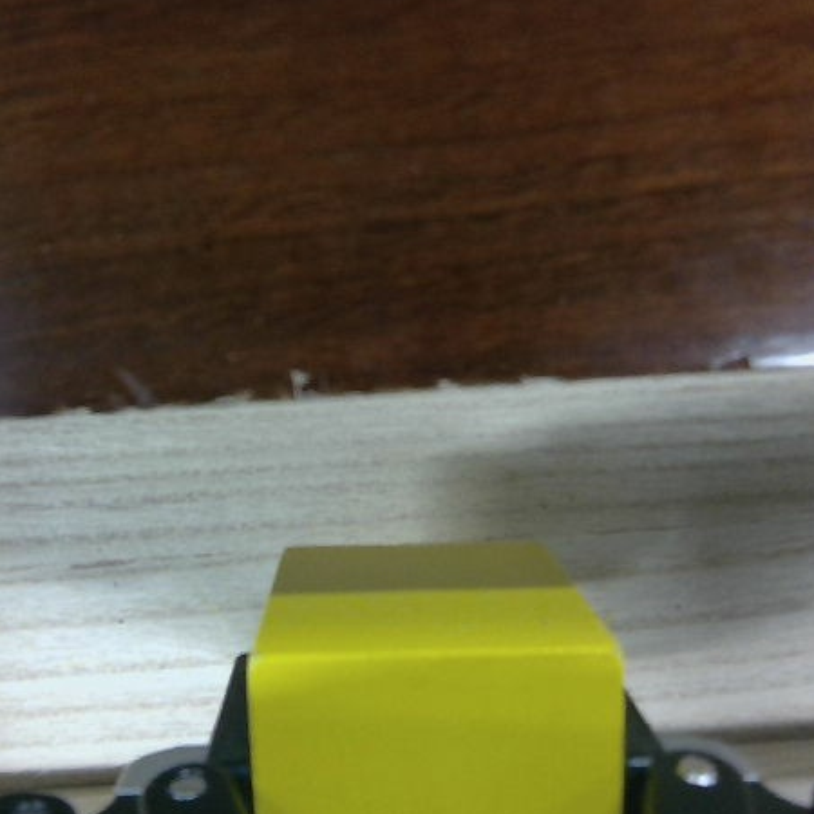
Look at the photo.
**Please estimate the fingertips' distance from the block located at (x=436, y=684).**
49 mm

